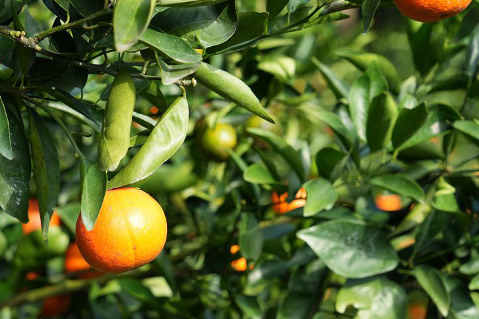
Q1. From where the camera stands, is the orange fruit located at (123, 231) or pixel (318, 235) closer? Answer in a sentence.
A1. That's the orange fruit located at (123, 231).

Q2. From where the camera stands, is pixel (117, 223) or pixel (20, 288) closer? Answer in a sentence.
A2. That's pixel (117, 223).

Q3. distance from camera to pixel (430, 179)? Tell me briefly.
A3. Maybe 0.894 meters.

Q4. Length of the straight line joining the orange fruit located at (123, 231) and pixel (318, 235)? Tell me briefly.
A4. Best guess: 0.234 meters.

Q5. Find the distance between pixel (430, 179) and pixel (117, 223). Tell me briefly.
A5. 0.364 meters

